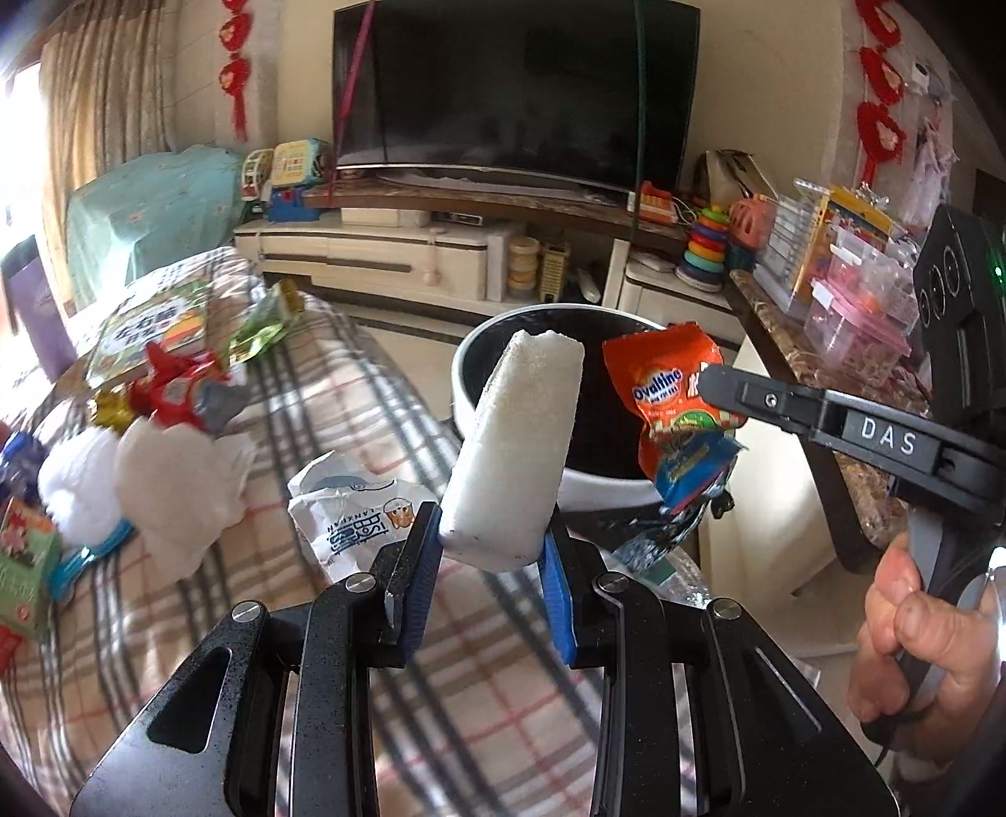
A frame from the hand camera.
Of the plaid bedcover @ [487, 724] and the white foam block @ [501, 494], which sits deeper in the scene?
The plaid bedcover
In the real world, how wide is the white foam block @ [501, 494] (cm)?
2.9 centimetres
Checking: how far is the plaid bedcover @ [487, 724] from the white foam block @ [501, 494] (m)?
0.109 metres
